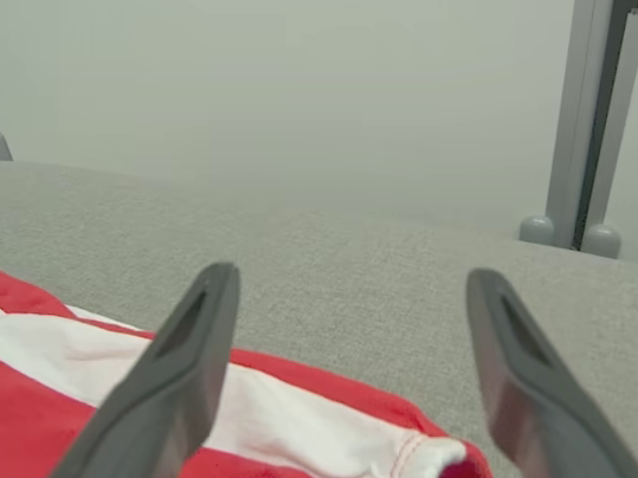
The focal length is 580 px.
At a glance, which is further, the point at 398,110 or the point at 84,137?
the point at 84,137

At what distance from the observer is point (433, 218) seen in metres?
0.736

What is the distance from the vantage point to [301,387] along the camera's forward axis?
208 millimetres

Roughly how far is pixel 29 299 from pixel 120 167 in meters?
0.692

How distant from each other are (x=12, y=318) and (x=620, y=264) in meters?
0.362

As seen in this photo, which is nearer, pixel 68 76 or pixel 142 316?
pixel 142 316

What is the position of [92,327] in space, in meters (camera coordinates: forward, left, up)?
(0.287, 0.109, -0.042)

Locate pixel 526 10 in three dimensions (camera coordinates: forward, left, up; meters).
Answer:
(0.575, -0.209, 0.232)

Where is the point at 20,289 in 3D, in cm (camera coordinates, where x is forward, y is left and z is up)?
(32.4, 16.1, -2.7)

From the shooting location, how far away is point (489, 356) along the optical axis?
0.088m

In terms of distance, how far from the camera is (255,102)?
0.786m

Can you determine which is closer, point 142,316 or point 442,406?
point 442,406

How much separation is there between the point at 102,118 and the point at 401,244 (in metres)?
0.698

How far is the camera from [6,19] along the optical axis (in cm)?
94.0

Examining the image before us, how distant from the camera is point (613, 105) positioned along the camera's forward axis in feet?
1.900

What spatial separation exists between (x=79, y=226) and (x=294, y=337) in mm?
231

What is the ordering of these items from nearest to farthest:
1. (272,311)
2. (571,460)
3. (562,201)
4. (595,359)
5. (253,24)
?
(571,460)
(595,359)
(272,311)
(562,201)
(253,24)

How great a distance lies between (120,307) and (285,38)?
0.481 meters

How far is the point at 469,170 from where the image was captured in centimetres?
68.4

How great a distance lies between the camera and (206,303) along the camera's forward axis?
96 millimetres

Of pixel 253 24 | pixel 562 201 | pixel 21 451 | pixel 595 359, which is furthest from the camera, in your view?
pixel 253 24

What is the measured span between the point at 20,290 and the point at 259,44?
1.670ft

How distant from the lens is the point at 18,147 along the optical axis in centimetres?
108.0
